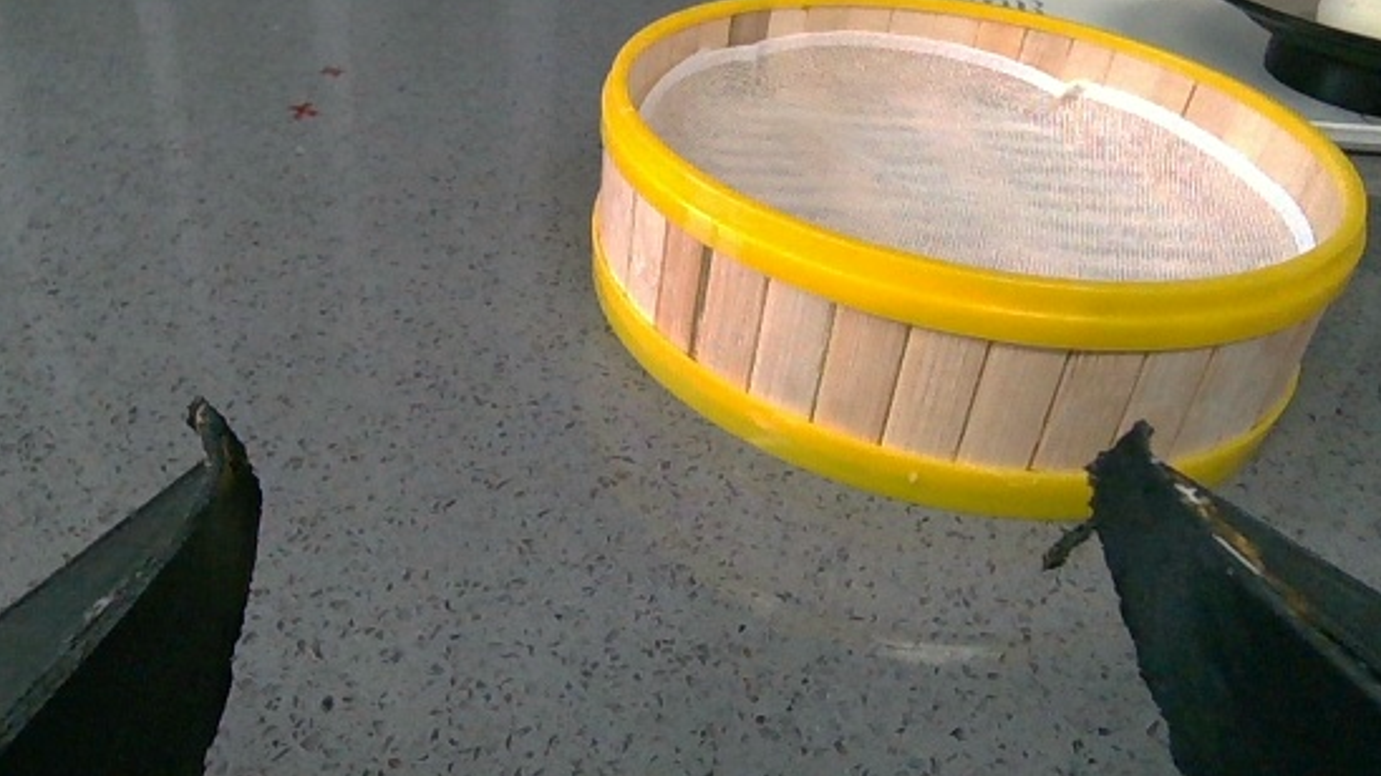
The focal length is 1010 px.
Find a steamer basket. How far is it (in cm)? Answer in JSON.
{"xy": [941, 381], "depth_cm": 23.7}
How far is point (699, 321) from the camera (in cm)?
27.0
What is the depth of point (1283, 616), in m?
0.076
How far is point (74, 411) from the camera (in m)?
0.270
